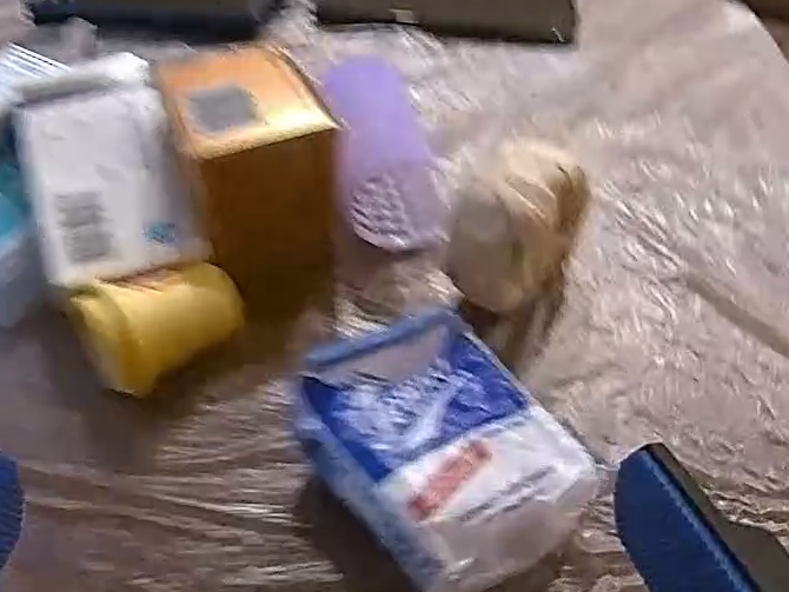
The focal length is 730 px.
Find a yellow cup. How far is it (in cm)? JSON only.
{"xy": [160, 326], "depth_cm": 20.8}
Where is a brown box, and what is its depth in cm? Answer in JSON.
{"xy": [260, 150], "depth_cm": 21.9}
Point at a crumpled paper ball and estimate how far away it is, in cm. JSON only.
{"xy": [519, 220], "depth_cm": 20.1}
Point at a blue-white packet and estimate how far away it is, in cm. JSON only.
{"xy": [443, 444], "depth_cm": 17.5}
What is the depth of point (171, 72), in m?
0.248
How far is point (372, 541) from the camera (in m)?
0.184
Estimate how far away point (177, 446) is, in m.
0.207
